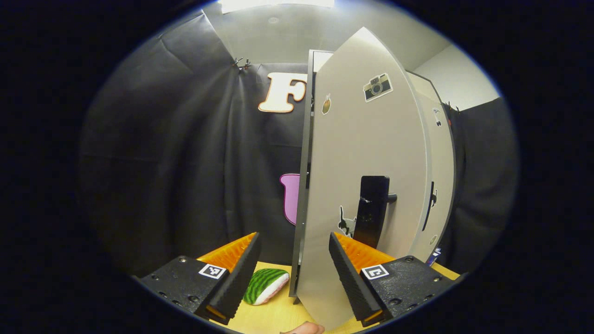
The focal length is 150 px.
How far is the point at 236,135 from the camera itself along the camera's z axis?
648 millimetres

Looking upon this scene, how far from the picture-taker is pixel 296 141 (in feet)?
2.152

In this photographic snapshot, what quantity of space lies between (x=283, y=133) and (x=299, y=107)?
0.536ft

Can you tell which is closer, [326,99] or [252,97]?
[326,99]

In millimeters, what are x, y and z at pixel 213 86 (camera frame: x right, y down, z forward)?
(-364, -415, 475)

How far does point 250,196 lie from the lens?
0.660 metres

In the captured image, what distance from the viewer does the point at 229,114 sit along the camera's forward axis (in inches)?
24.69

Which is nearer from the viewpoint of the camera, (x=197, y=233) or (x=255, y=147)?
(x=197, y=233)

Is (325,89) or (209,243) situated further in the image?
(209,243)

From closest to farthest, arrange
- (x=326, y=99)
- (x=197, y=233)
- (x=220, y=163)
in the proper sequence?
(x=326, y=99), (x=197, y=233), (x=220, y=163)

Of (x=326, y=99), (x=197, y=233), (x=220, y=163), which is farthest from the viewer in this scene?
(x=220, y=163)

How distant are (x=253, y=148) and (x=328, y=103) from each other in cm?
47.9

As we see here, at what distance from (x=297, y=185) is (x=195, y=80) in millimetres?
662

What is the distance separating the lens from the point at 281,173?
0.665 meters

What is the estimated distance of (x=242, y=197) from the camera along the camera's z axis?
0.650 metres

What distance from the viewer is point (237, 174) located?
647 millimetres

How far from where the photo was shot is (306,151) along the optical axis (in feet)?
0.968

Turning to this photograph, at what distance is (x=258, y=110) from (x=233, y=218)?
0.597m

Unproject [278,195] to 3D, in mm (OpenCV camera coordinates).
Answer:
(-86, 131, 669)

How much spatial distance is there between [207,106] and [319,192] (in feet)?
1.855

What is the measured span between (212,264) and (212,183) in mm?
546

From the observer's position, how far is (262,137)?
0.660 meters

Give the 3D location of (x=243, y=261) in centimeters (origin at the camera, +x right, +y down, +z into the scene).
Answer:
(-3.7, 7.3, 8.0)
